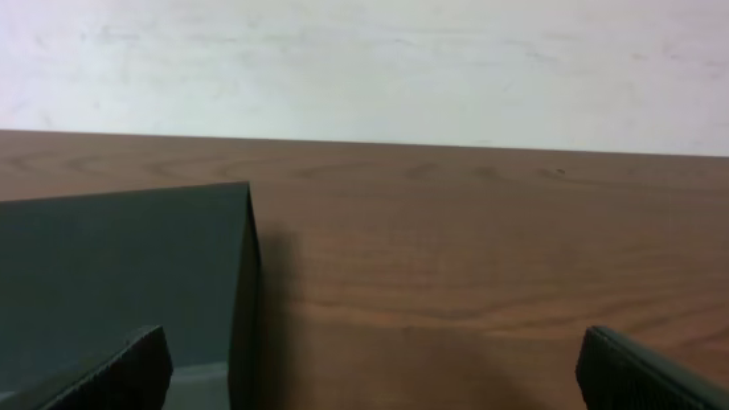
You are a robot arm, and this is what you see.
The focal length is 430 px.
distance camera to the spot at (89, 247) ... 11in
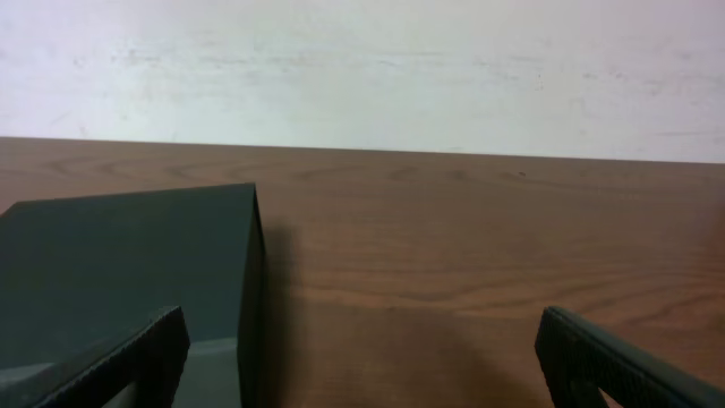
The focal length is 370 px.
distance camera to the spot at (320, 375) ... 10in
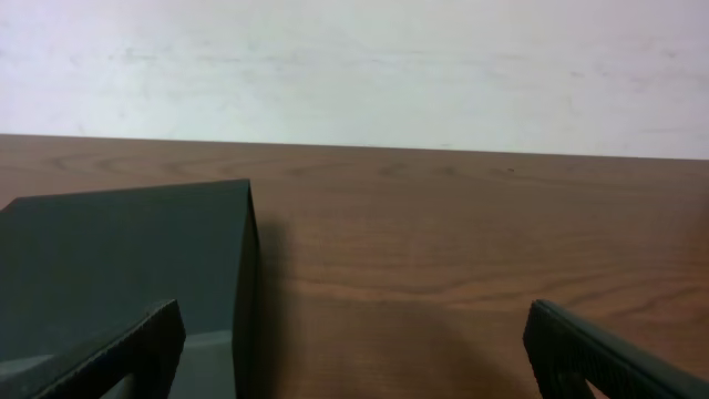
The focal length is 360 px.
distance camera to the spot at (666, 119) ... 22in
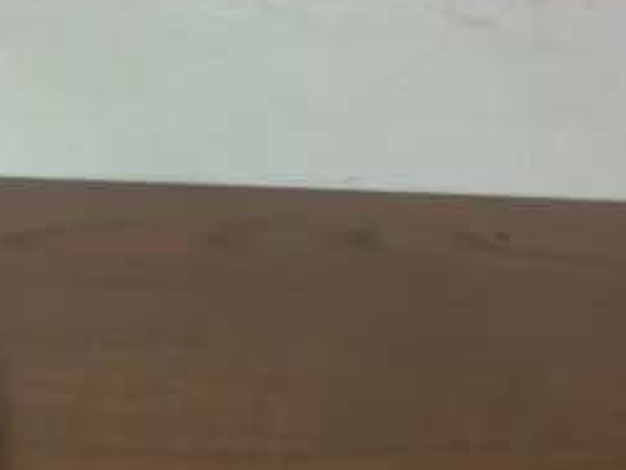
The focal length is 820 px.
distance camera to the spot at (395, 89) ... 24in
